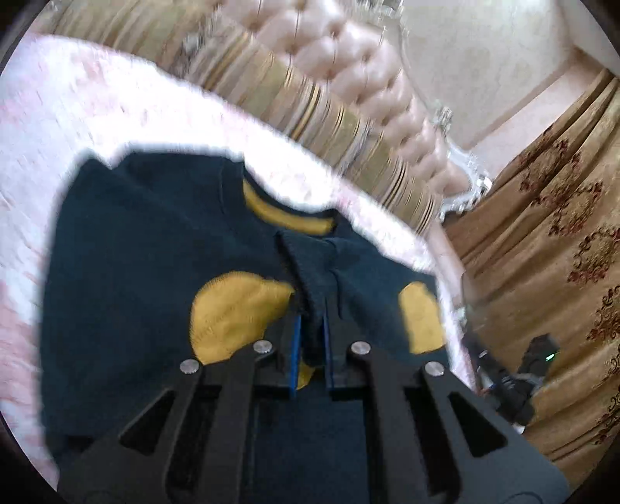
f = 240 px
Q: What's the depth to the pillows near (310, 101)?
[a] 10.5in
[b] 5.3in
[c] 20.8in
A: c
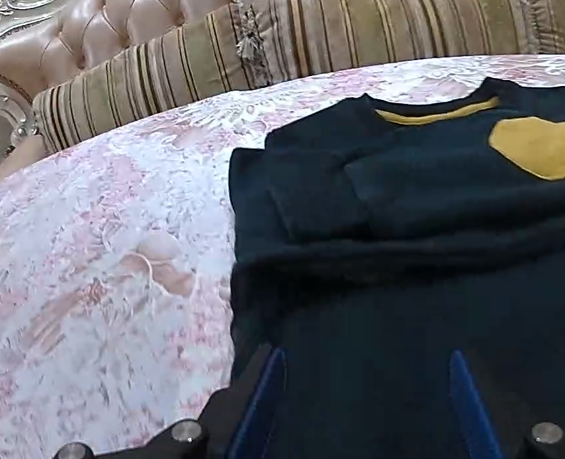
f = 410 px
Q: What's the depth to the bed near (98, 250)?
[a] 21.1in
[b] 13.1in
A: b
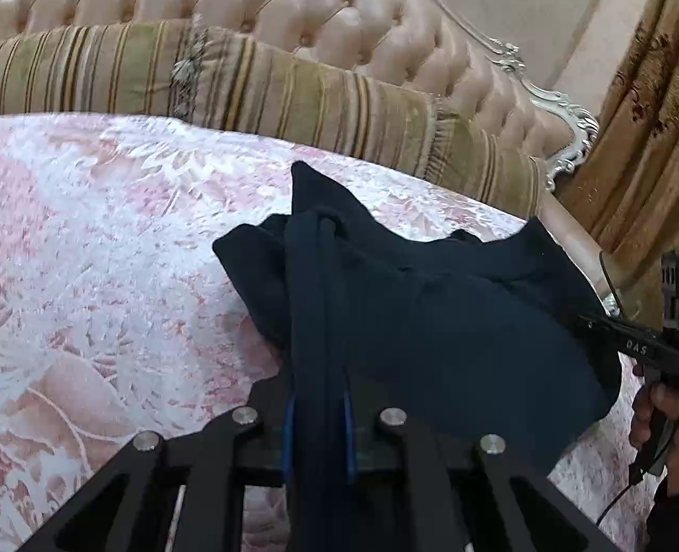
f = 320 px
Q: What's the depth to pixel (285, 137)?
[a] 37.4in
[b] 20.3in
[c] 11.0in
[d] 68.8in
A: b
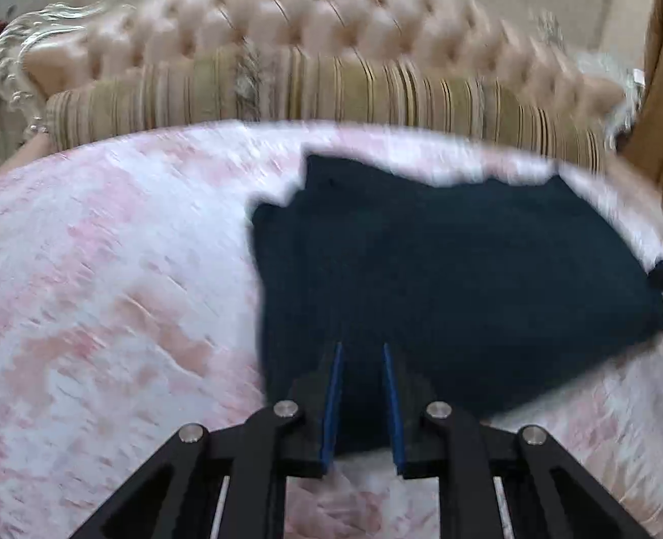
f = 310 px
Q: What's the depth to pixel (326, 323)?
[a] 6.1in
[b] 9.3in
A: a
